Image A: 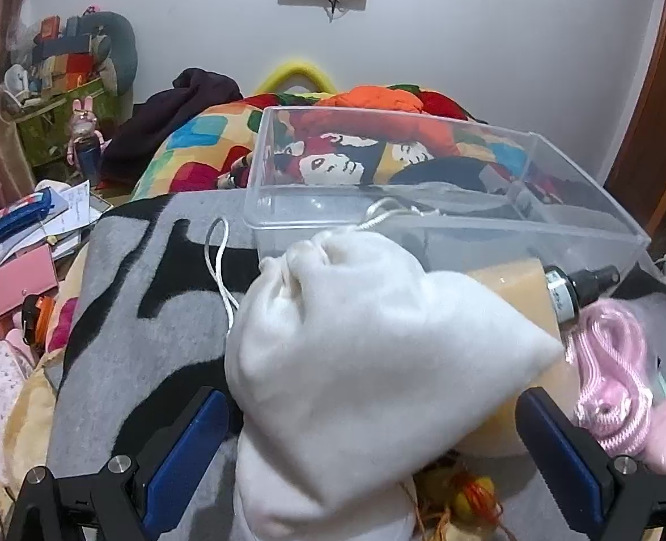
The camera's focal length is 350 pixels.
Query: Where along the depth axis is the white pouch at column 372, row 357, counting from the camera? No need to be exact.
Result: 0.09 metres
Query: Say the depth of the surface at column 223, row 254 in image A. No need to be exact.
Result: 0.23 metres
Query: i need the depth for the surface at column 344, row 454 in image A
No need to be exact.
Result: 0.08 metres
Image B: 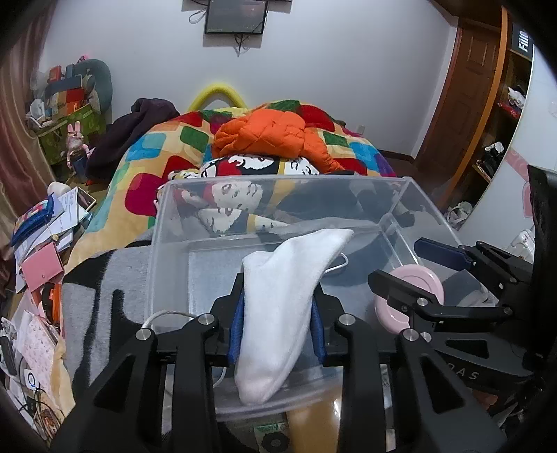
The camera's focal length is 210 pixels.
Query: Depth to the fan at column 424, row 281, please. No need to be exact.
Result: 0.14 metres
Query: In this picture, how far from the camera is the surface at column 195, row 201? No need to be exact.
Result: 0.17 metres
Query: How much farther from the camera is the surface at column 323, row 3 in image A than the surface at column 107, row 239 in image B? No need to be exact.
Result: 0.98 metres
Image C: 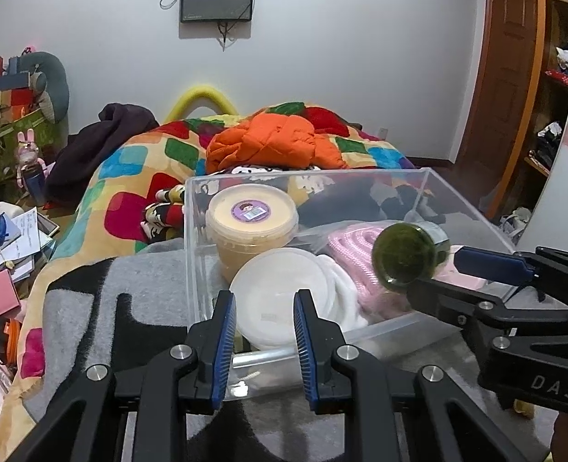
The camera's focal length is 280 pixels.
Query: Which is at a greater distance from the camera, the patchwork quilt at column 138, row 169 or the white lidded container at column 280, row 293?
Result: the patchwork quilt
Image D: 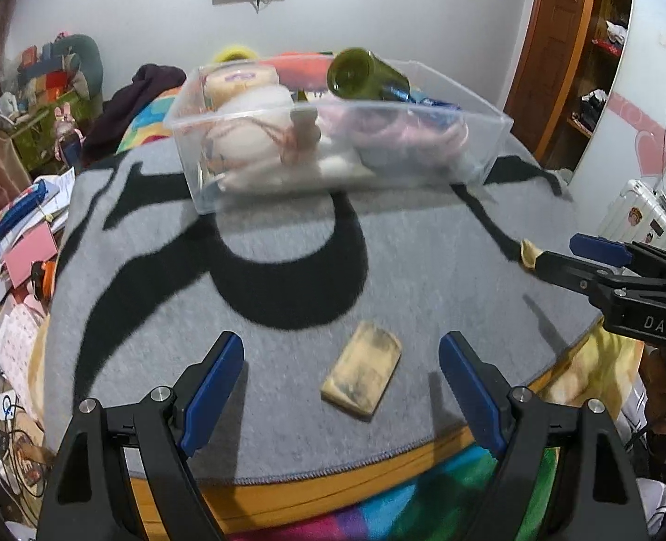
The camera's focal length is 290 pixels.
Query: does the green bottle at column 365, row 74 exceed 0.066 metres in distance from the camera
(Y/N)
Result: Y
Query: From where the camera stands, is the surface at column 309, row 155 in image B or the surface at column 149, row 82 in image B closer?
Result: the surface at column 309, row 155 in image B
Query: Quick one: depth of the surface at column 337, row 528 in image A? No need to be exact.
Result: 0.09 metres
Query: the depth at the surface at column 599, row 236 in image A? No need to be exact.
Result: 0.16 metres
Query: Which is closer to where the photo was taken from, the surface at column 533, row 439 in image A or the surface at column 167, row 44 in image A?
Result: the surface at column 533, row 439 in image A
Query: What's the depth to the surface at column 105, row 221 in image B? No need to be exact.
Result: 0.37 metres
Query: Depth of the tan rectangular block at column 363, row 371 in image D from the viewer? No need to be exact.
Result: 0.12 metres
